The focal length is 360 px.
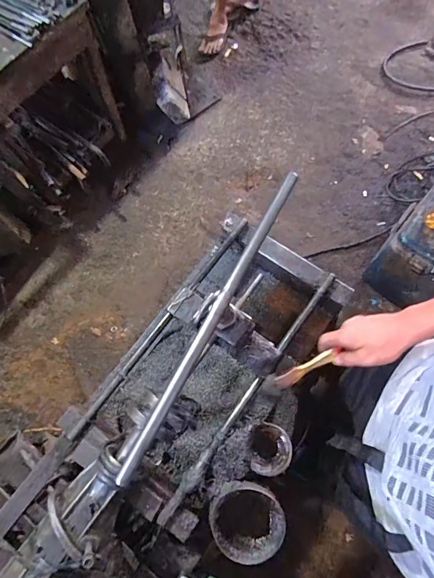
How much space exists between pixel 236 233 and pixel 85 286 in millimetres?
938

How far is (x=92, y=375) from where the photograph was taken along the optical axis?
131.7 cm

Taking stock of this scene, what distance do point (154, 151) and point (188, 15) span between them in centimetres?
88.4

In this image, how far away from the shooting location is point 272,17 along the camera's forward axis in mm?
1900

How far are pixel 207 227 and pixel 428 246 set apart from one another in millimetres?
828

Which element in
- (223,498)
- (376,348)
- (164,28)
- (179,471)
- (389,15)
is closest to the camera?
(376,348)

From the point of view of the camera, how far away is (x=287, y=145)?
164.8 centimetres

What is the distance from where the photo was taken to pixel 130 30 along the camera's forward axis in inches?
53.09

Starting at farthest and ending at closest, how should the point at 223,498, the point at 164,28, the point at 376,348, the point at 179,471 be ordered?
the point at 164,28, the point at 179,471, the point at 223,498, the point at 376,348

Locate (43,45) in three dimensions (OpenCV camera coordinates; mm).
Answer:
(-519, -730, 1063)

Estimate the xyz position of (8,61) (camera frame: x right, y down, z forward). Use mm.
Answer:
(-603, -660, 1026)

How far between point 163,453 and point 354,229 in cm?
117.3

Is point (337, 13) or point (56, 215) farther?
point (337, 13)

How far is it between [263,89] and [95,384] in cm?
157.3

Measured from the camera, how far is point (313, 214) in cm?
149.1

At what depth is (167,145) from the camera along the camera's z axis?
166.8 cm

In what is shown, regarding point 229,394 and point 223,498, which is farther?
point 229,394

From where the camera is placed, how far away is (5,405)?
4.310 ft

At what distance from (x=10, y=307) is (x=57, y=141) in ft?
2.243

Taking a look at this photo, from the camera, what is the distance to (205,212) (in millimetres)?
1564

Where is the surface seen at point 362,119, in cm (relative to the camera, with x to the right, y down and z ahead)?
(67.7, -79.0, 166.1)

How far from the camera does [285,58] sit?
1.829 m
